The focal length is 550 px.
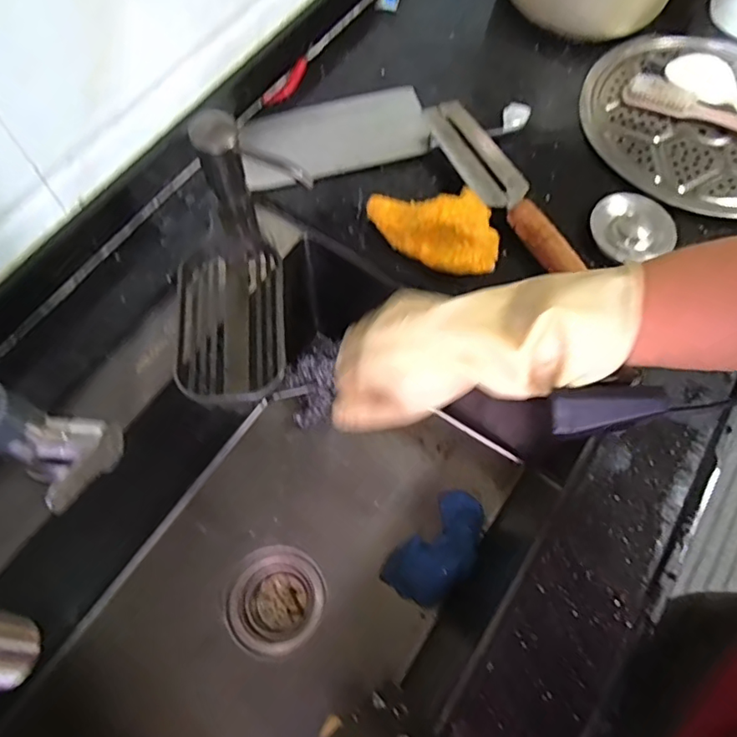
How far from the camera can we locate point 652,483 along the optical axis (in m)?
0.468

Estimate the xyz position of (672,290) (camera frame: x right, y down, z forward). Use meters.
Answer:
(0.179, -0.046, 0.325)

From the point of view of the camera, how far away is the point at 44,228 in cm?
49.8

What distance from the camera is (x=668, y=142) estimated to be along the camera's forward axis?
622 mm

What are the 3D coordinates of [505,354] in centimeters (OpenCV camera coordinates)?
(8.8, -0.9, 35.4)

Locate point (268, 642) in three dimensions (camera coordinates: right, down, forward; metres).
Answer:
(-0.111, 0.305, 0.615)

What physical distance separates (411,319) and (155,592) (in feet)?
1.673

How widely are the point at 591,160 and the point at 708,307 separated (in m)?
0.359

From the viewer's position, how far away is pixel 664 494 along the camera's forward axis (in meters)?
0.465

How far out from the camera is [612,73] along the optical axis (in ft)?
2.171

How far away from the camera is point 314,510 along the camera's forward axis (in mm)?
672

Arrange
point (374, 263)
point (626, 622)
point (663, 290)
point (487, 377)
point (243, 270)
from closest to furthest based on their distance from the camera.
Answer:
point (663, 290), point (487, 377), point (626, 622), point (243, 270), point (374, 263)

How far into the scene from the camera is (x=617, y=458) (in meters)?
0.475

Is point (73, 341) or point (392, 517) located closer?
point (73, 341)

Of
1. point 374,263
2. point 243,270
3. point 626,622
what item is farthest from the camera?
point 374,263

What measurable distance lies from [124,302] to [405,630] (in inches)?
18.13

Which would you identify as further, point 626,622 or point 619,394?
point 626,622

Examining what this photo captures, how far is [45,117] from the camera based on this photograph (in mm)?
443

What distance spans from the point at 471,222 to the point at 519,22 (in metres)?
0.357

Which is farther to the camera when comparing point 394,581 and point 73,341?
point 394,581

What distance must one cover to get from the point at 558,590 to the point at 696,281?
0.829 feet

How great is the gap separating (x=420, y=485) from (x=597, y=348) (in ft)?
1.257

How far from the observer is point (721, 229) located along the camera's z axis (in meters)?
0.578
